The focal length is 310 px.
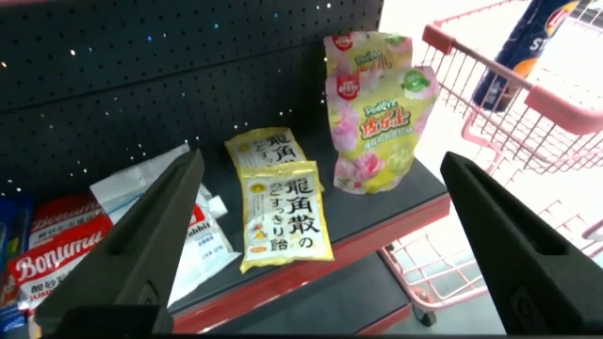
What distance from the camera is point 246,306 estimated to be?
0.435 meters

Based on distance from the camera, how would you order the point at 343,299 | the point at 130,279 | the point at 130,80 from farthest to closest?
the point at 343,299
the point at 130,80
the point at 130,279

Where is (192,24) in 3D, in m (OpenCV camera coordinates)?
(-0.165, -0.227, 0.461)

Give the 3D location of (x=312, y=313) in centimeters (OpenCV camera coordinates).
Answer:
(2.7, 35.1, 78.5)

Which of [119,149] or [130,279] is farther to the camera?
[119,149]

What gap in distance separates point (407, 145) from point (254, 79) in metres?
0.292

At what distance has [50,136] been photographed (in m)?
0.474

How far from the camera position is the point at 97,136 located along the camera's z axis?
504 millimetres

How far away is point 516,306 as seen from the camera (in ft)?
0.277

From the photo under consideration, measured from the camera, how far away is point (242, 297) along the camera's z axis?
1.403 feet

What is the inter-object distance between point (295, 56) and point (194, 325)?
0.465 m

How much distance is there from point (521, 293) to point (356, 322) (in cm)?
77.9

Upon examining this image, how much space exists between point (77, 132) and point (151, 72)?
0.152m

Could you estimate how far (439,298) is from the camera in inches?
32.04

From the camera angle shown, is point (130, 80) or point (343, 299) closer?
point (130, 80)

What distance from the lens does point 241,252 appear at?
1.473ft

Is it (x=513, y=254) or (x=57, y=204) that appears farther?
(x=57, y=204)

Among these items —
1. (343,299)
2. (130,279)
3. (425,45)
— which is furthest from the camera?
(343,299)

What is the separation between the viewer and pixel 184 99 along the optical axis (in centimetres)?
52.7

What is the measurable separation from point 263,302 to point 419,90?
15.20 inches

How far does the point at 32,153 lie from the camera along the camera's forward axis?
477 millimetres

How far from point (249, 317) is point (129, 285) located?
0.779 m

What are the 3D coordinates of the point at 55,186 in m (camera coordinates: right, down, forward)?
(-0.425, 0.019, 0.526)
